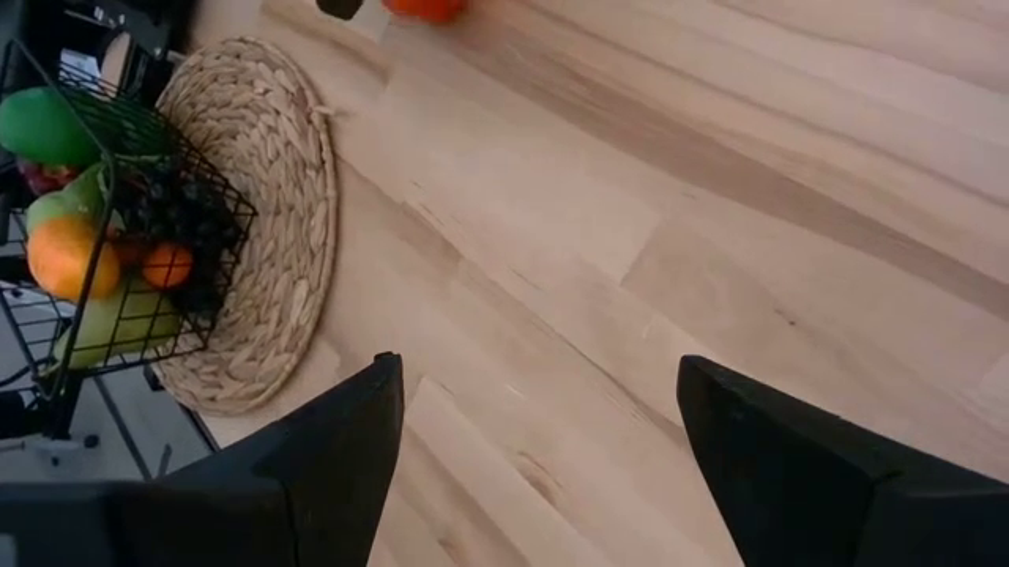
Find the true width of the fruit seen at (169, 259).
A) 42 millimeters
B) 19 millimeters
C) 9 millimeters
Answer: A)
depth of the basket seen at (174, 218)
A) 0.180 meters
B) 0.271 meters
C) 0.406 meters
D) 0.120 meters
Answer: C)
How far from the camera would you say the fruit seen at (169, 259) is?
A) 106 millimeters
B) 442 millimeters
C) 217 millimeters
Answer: B)
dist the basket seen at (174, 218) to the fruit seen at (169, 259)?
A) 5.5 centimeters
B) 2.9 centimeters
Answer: A)
